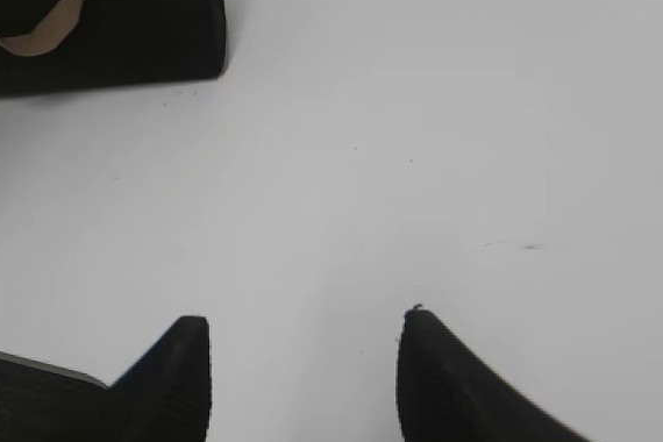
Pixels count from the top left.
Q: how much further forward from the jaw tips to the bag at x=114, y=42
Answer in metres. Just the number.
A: 0.281
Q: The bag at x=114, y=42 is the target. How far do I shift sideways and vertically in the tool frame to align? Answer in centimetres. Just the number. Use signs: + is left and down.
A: [11.5, -3.8]
